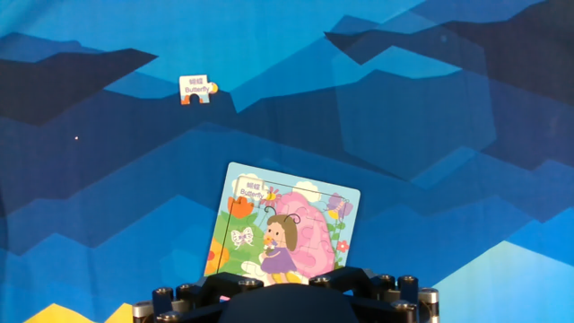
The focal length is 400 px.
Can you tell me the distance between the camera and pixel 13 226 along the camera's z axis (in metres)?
0.435

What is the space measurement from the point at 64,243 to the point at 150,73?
0.205 m

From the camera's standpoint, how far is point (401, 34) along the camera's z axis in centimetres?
44.1

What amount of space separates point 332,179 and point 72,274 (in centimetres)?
29.8

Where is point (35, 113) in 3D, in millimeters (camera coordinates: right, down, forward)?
(-272, -57, 433)

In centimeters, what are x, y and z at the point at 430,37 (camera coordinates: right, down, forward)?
(15.3, -14.1, 44.2)

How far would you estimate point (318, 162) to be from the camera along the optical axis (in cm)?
44.2

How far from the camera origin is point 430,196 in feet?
1.459

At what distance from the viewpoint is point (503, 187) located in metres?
0.447

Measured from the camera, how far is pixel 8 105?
0.432 m

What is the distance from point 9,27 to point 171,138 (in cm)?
20.9

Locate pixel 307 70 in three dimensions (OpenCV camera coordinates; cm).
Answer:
(1.8, -10.5, 44.0)

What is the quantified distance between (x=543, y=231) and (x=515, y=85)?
0.163 metres

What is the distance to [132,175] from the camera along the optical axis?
1.434ft

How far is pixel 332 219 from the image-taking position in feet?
1.442

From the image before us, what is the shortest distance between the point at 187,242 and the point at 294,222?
11.8 cm

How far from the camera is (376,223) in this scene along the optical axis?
1.457ft

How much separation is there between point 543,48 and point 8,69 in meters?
0.579
